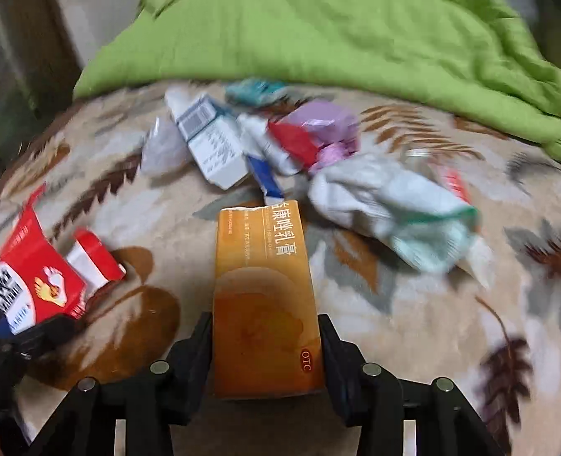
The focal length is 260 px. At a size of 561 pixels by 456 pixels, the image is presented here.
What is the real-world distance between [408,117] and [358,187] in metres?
0.221

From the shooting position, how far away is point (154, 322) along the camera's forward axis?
13.2 centimetres

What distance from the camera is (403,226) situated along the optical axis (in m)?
0.130

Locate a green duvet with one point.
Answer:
[351,28]

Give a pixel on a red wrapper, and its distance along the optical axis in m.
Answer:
(292, 141), 0.189 m

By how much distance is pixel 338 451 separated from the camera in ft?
0.271

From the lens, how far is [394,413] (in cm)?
5.0

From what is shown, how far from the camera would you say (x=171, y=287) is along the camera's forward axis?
14.8 cm

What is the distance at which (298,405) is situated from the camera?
0.100 metres

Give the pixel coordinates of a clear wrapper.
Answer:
(164, 149)

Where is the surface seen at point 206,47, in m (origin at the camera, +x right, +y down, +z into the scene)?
(-0.122, -0.325, 0.357)

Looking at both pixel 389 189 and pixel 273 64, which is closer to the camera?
pixel 389 189

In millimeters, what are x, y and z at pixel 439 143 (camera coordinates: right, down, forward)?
(180, -99, 239)

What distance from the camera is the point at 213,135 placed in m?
0.178

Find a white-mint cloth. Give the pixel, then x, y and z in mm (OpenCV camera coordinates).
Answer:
[392, 207], at (63, -13, 133)

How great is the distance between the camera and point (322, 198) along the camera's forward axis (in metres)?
0.150

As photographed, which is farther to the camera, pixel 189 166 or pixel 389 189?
pixel 189 166

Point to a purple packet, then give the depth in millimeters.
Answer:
(321,119), 184 millimeters

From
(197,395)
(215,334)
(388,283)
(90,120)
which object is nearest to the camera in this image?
(197,395)

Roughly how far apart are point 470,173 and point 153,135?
0.984 feet

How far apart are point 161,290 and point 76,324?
2.93 inches

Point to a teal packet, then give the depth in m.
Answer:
(255,90), 0.304 m

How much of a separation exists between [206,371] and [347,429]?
7.4 centimetres
